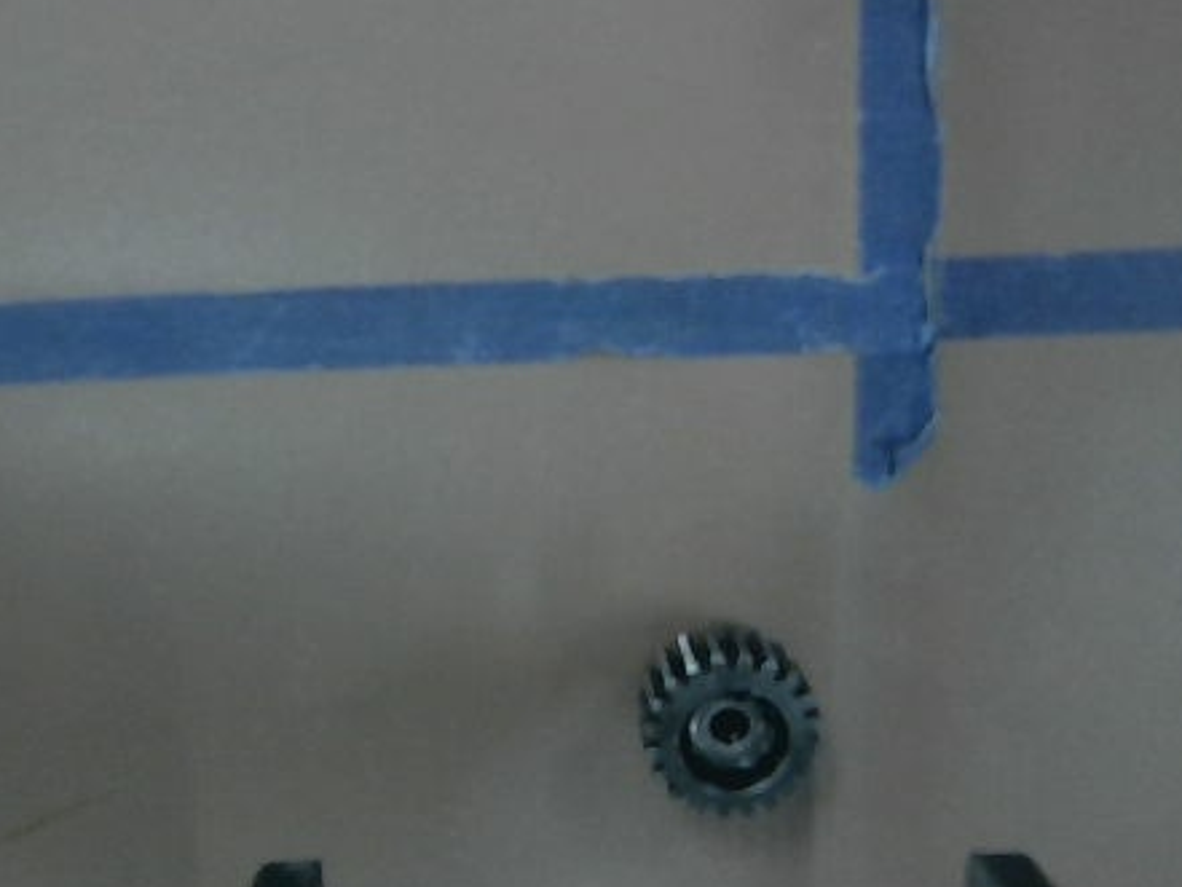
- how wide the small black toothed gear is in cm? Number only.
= 2.3
